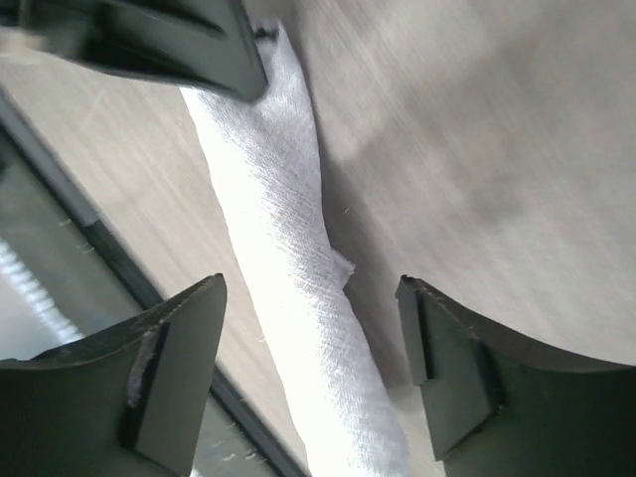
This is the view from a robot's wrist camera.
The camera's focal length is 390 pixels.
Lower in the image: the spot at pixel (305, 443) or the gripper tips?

In the image, the spot at pixel (305, 443) appears lower than the gripper tips.

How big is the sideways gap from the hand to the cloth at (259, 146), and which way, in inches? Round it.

Left by 1 inch.

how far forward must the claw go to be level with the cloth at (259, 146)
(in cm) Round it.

7 centimeters.

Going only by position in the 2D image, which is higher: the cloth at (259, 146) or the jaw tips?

The cloth at (259, 146) is higher in the 2D image.

